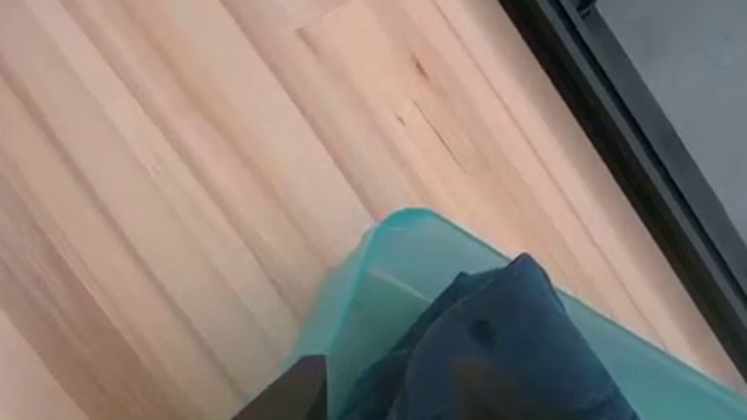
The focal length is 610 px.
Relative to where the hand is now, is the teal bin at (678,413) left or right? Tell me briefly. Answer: Right for the teal bin at (678,413).
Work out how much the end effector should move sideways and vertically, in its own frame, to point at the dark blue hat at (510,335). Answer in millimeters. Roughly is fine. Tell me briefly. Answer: The gripper should go 42 millimeters right and 26 millimeters down.
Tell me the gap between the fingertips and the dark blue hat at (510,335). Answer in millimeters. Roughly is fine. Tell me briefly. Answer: The dark blue hat at (510,335) is 87 millimeters away.
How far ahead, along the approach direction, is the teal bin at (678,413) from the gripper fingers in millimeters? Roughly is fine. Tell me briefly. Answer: 143 millimeters forward.
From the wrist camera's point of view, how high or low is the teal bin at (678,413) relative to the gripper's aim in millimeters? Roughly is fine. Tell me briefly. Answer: 101 millimeters down in the tool frame.
